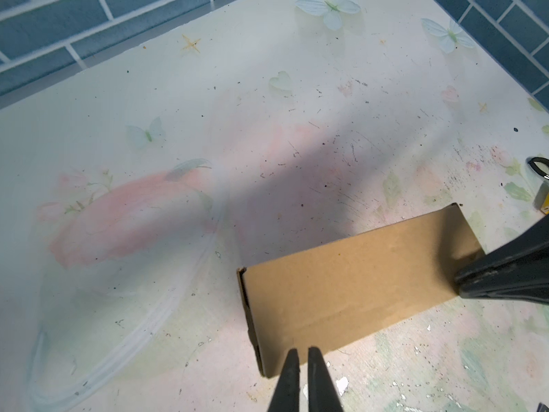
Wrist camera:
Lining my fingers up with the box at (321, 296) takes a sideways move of 11 millimetres right.
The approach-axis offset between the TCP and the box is 32 millimetres.
